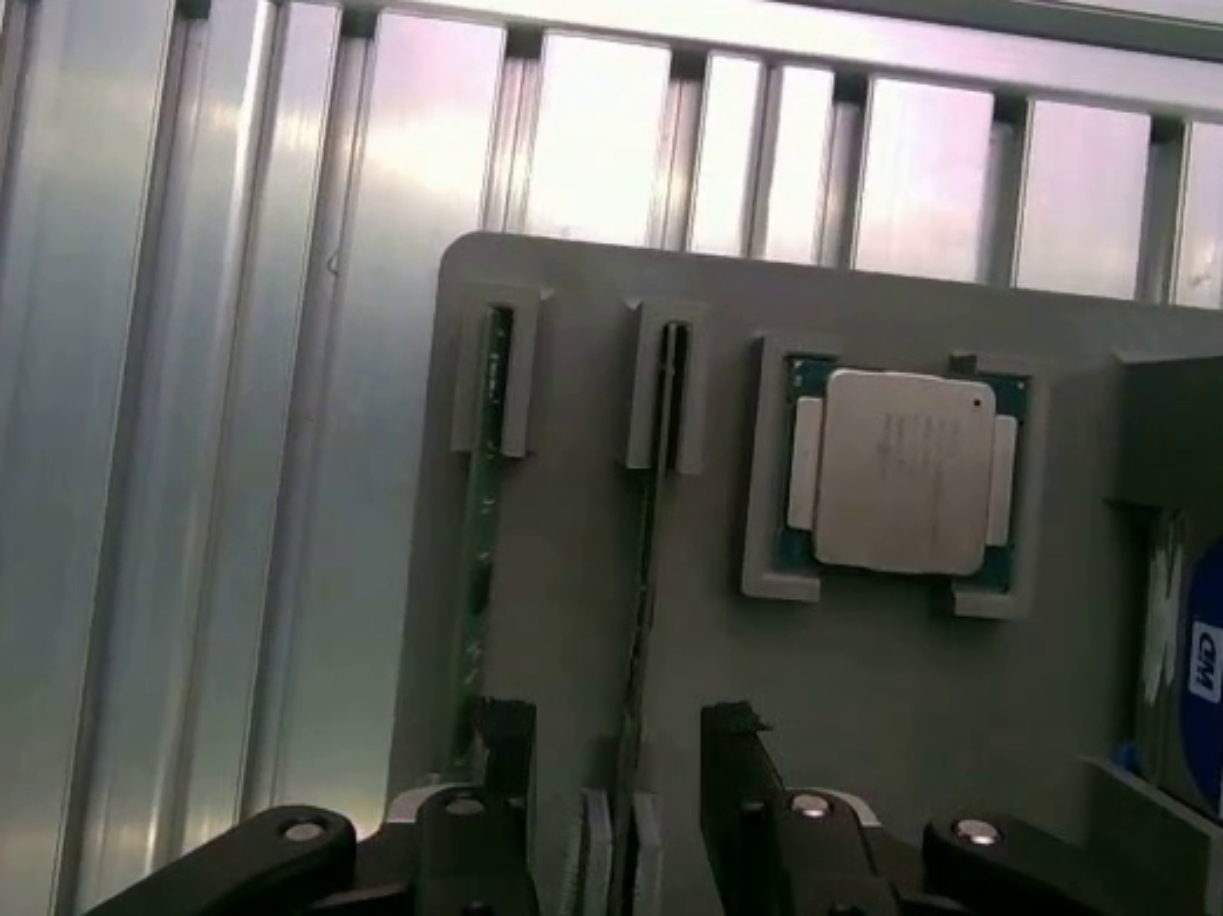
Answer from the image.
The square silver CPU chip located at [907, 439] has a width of 4 cm.
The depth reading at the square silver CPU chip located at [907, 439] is 20 cm.
